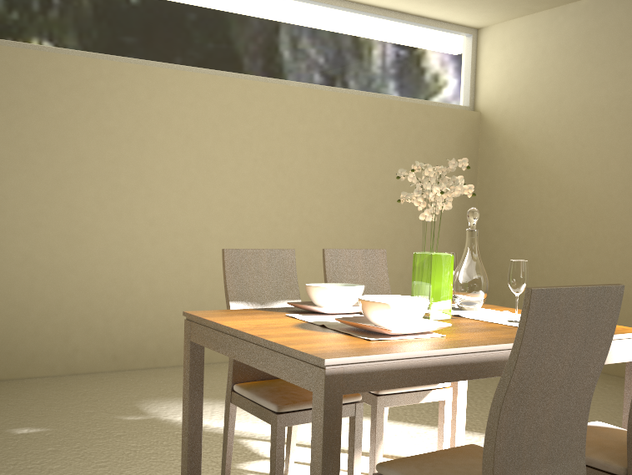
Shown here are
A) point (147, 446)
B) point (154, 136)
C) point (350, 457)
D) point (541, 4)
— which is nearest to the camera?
point (350, 457)

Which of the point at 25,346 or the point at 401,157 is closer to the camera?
the point at 25,346

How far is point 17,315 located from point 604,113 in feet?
15.2

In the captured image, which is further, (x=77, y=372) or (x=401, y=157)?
(x=401, y=157)

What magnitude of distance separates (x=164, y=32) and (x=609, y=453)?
14.5 feet

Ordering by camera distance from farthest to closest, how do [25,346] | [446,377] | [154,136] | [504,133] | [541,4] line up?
1. [504,133]
2. [541,4]
3. [154,136]
4. [25,346]
5. [446,377]

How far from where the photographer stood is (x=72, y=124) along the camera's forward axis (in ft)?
16.7

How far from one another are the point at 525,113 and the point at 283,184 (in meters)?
2.31

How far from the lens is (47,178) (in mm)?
5010

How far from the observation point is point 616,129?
5800 millimetres

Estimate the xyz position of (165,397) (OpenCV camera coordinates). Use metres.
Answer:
(-0.94, 1.00, 4.60)

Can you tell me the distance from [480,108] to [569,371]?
554cm

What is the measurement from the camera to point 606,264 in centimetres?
585

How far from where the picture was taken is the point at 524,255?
6.56 metres

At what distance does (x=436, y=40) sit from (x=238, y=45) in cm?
203

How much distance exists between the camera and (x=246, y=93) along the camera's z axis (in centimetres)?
576

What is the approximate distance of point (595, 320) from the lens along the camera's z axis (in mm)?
1824

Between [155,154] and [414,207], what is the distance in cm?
245

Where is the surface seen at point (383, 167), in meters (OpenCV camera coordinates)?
(0.59, -0.61, 6.48)

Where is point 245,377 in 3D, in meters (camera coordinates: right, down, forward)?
(-0.29, 0.58, 3.04)

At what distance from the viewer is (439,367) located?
2.14 meters

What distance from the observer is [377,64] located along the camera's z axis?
6.54m
